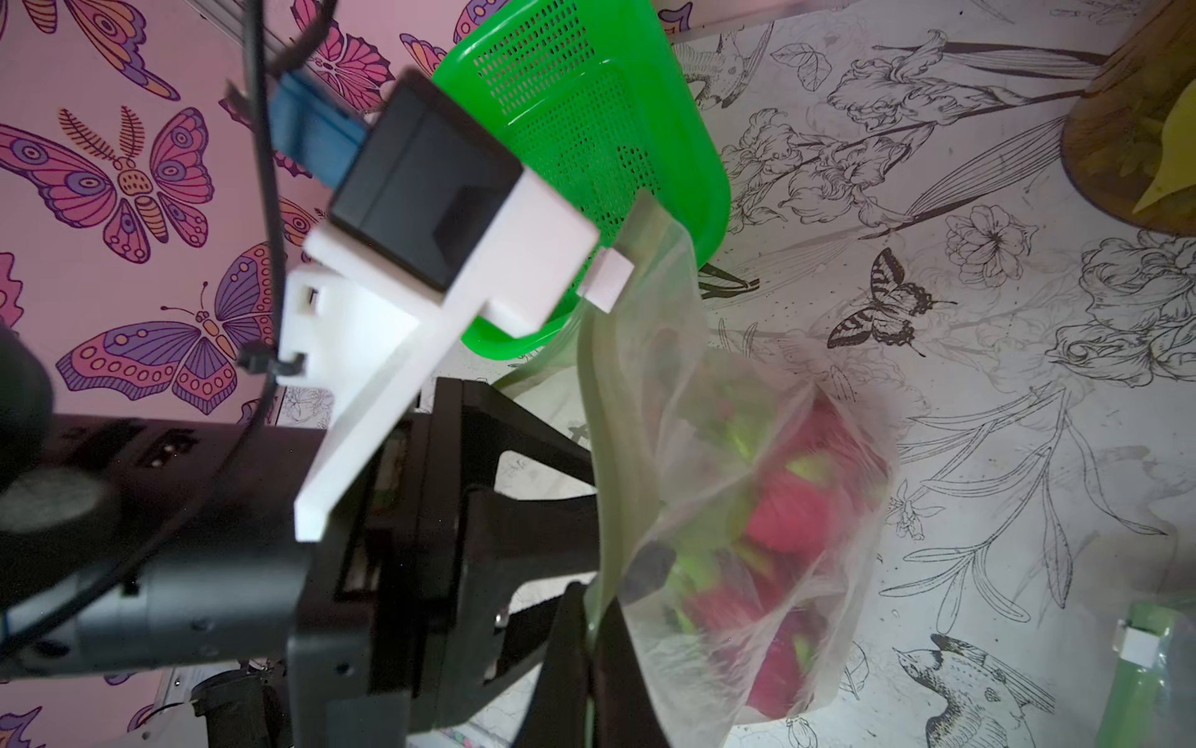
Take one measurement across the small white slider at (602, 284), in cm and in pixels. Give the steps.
Physical size ≈ 1.6 cm
Edges: (592, 304), (621, 253)
Apparent size = √((621 − 592)² + (304 − 253)²) = 59 px
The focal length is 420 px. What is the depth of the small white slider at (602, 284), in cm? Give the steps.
Distance = focal length × physical size / apparent size = 420 × 1.6 / 59 = 11.4 cm
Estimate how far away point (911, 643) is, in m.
0.29
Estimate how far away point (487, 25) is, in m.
0.47
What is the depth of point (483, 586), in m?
0.10
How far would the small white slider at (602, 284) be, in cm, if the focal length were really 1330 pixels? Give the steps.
Distance = focal length × physical size / apparent size = 1330 × 1.6 / 59 = 36.1 cm
